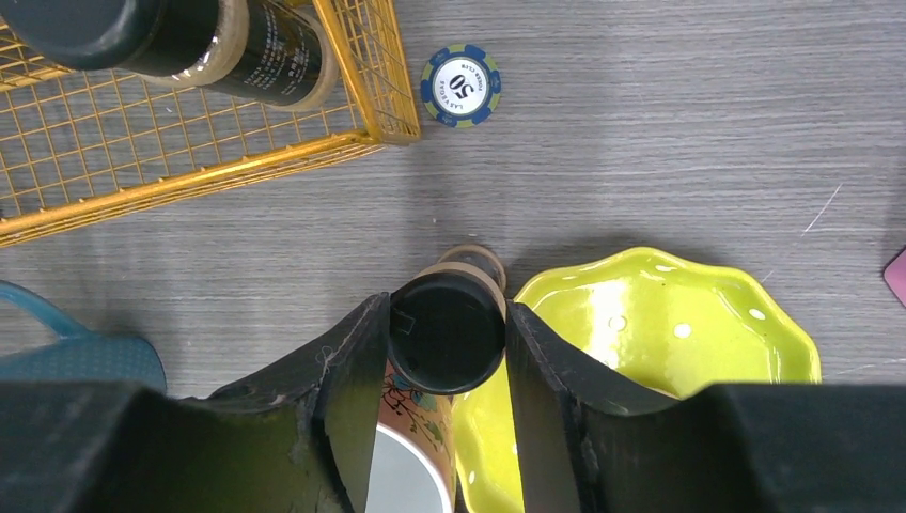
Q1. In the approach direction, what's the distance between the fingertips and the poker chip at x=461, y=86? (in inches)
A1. Approximately 5.1 inches

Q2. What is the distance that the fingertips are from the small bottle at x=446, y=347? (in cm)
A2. Approximately 1.2 centimeters

